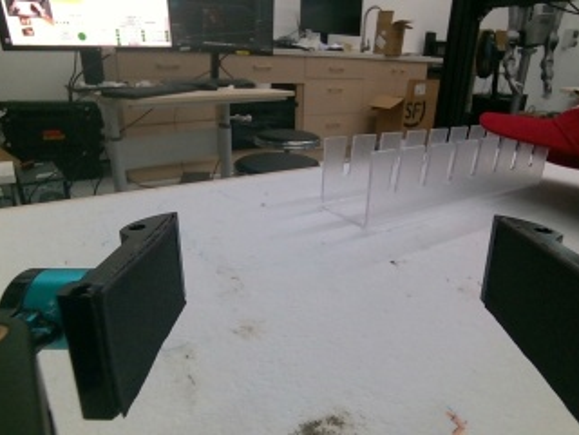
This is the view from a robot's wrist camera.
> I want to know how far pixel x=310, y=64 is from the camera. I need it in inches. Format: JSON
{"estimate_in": 116.0}
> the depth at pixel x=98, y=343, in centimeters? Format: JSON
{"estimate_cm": 6.4}
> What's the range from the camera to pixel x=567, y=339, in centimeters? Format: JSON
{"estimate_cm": 7.2}
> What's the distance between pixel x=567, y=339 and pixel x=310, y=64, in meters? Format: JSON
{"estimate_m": 3.108}
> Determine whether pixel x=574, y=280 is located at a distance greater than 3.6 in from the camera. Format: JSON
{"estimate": false}
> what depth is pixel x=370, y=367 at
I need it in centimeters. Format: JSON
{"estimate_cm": 19.0}
